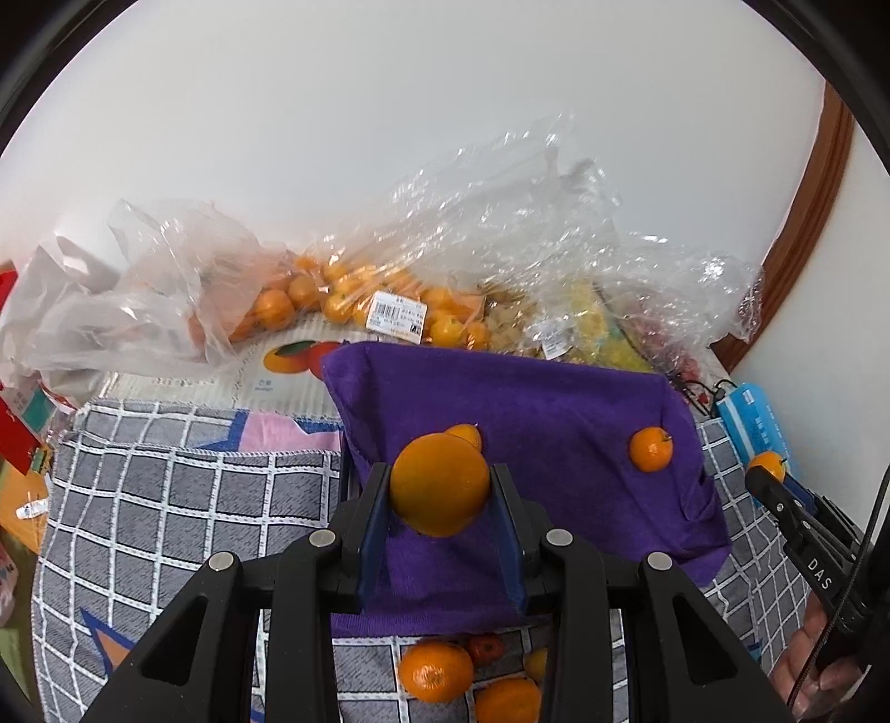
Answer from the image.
Prompt: The grey checked cloth at (239, 508) and the oval orange fruit at (440, 485): which one is nearer to the camera?
A: the oval orange fruit B: the grey checked cloth
Response: A

Prompt: Could you tell me how far apart the round orange fruit at (434, 671) and the purple towel at (560, 422) really are?
A: 0.107 m B: 0.230 m C: 0.495 m
Response: B

Prompt: To pick up the oval orange fruit at (440, 485), how wide is it across?
A: 0.031 m B: 0.089 m C: 0.150 m D: 0.053 m
Response: A

Prompt: How far does the camera sit from the round orange fruit at (434, 671)?
A: 0.135 m B: 0.354 m C: 0.083 m D: 0.219 m
Response: A

